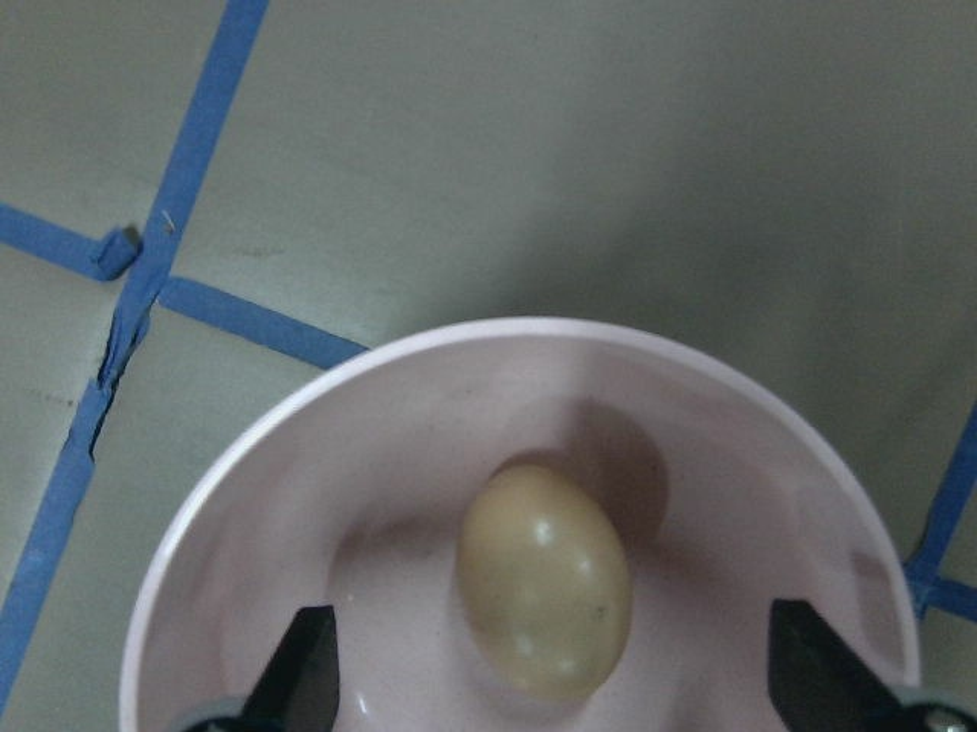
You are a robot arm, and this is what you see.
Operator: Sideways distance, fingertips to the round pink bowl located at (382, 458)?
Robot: 4.0 centimetres left
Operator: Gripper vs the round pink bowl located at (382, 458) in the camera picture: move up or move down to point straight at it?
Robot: Up
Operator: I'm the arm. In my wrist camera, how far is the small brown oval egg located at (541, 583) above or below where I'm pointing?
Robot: 0.6 centimetres up
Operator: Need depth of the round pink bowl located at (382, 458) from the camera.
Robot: ~18.0 centimetres
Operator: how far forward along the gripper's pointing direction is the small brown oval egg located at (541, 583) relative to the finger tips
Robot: ~0.6 centimetres
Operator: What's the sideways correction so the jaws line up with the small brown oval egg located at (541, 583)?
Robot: 0.1 centimetres left
